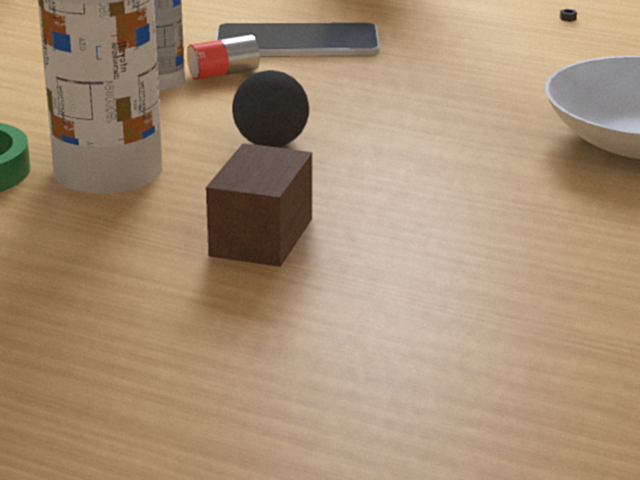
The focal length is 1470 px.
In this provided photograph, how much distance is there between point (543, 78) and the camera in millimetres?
1371

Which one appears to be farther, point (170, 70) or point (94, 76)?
point (170, 70)

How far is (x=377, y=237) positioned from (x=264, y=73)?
0.200 meters

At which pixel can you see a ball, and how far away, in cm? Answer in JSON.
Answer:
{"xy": [270, 108], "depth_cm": 119.0}

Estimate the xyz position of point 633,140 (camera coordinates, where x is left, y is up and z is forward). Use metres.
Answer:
(-0.248, 0.079, 1.161)

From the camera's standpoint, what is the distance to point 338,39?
4.723 ft

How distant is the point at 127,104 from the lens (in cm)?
112.6

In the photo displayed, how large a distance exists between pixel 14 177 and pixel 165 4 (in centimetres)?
24.1

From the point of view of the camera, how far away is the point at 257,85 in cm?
119.6

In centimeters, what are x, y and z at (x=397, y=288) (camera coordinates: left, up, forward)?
(-5.4, -3.4, 102.1)

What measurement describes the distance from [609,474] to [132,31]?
0.501 m

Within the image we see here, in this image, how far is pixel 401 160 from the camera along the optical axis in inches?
47.61

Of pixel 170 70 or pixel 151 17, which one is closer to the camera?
pixel 151 17

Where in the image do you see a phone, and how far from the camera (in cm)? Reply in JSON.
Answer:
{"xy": [307, 38], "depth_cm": 144.2}

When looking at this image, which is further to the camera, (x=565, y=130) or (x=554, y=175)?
(x=565, y=130)

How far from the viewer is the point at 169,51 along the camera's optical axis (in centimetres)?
133.0

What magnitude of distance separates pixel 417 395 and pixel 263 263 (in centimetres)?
19.5

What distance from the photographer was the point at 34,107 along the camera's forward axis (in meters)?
1.307

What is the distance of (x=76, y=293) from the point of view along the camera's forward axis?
1014 mm
